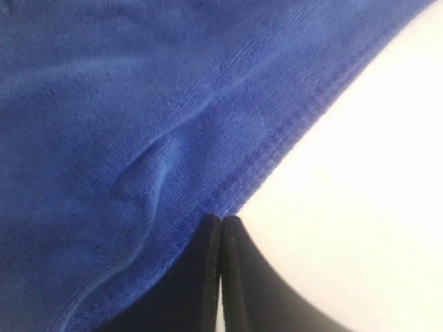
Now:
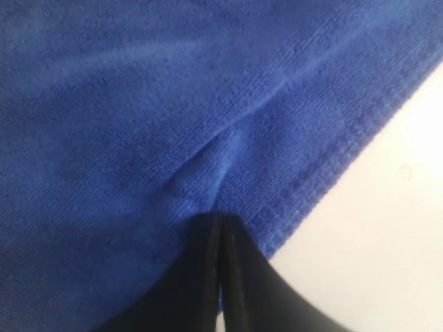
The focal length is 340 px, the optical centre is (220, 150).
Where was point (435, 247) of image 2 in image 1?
[345, 247]
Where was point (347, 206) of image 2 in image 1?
[270, 210]
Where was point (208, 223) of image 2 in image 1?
on the gripper
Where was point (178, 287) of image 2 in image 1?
on the gripper
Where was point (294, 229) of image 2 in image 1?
hidden
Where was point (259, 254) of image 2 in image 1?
on the gripper
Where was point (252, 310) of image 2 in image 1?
on the gripper
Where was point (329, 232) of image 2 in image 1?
[255, 232]
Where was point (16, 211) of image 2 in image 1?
out of view
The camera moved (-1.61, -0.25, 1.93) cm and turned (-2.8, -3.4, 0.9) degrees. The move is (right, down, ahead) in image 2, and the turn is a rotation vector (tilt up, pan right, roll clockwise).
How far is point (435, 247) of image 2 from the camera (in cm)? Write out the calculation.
Match in image 1: (345, 247)
Lens distortion: small
With the camera's turn undone = (345, 247) rotated by (2.8, 3.4, -0.9) degrees = (368, 229)
Shift in x = 368 - 435 = -67 px
Pixels from centre = 368 - 220 = 148 px
Depth = (focal length * move right - pixels from centre * move ahead) / shift = (340 * (-1.61) - 148 * 1.93) / (-67) = (-547.4 - 285.64) / (-67) = -833.04 / (-67) = 12.4 cm
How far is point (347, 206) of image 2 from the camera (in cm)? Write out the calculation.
Match in image 1: (270, 210)
Lens distortion: small
With the camera's turn undone = (270, 210) rotated by (2.8, 3.4, -0.9) degrees = (291, 193)
Shift in x = 291 - 347 = -56 px
Pixels from centre = 291 - 220 = 71 px
Depth = (focal length * move right - pixels from centre * move ahead) / shift = (340 * (-1.61) - 71 * 1.93) / (-56) = (-547.4 - 137.03) / (-56) = -684.43 / (-56) = 12.2 cm
